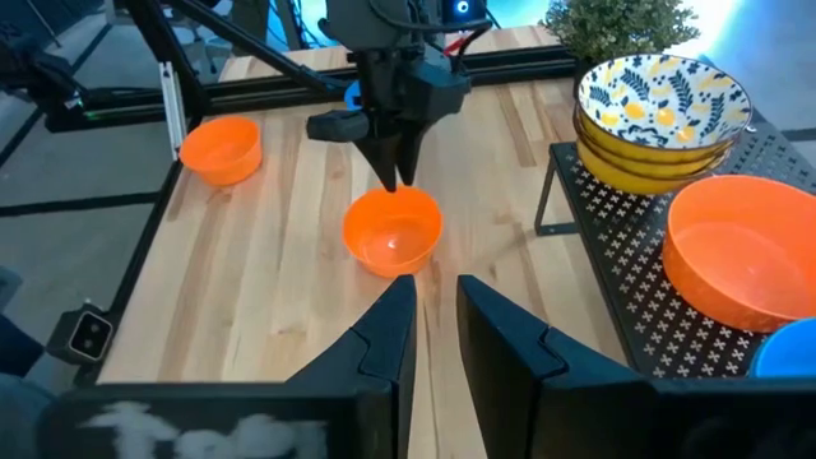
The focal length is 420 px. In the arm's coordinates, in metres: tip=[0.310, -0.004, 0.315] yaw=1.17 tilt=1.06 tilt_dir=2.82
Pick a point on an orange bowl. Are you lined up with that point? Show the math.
Orange bowl: at (741, 241)
Going straight down, the gripper lands: below the picture
Error right in the picture ≈ 0.227 m
Error up in the picture ≈ 0.143 m
Picture right, in the arm's axes = (cos(yaw), sin(yaw)) = (cos(1.17), sin(1.17)) = (0.390, 0.921)
Picture up, in the arm's axes = (-sin(yaw), cos(yaw)) = (-0.921, 0.390)
Move = error right × picture right + error up × picture up = 0.227 × (0.390, 0.921) + 0.143 × (-0.921, 0.390) = (-0.043, 0.265) m
Target = tip + move = (0.310, -0.004) + (-0.043, 0.265) = (0.267, 0.261) m
Distance to move = √((-0.043)² + 0.265²) = 0.268 m
Lined up (within 0.02 m)? 0.268 ≥ 0.02, so no
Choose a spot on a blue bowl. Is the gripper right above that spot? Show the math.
Blue bowl: at (786, 355)
Going straight down, the gripper lands: below the picture
Error right in the picture ≈ 0.184 m
Error up in the picture ≈ 0.039 m
Picture right, in the arm's axes = (cos(yaw), sin(yaw)) = (cos(1.17), sin(1.17)) = (0.390, 0.921)
Picture up, in the arm's axes = (-sin(yaw), cos(yaw)) = (-0.921, 0.390)
Move = error right × picture right + error up × picture up = 0.184 × (0.390, 0.921) + 0.039 × (-0.921, 0.390) = (0.036, 0.185) m
Target = tip + move = (0.310, -0.004) + (0.036, 0.185) = (0.346, 0.181) m
Distance to move = √(0.036² + 0.185²) = 0.188 m
Lined up (within 0.02 m)? 0.188 ≥ 0.02, so no
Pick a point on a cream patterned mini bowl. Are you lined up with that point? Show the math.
Cream patterned mini bowl: at (664, 106)
Going straight down, the gripper lands: below the picture
Error right in the picture ≈ 0.198 m
Error up in the picture ≈ 0.256 m
Picture right, in the arm's axes = (cos(yaw), sin(yaw)) = (cos(1.17), sin(1.17)) = (0.390, 0.921)
Picture up, in the arm's axes = (-sin(yaw), cos(yaw)) = (-0.921, 0.390)
Move = error right × picture right + error up × picture up = 0.198 × (0.390, 0.921) + 0.256 × (-0.921, 0.390) = (-0.159, 0.282) m
Target = tip + move = (0.310, -0.004) + (-0.159, 0.282) = (0.151, 0.278) m
Distance to move = √((-0.159)² + 0.282²) = 0.324 m
Lined up (within 0.02 m)? 0.324 ≥ 0.02, so no
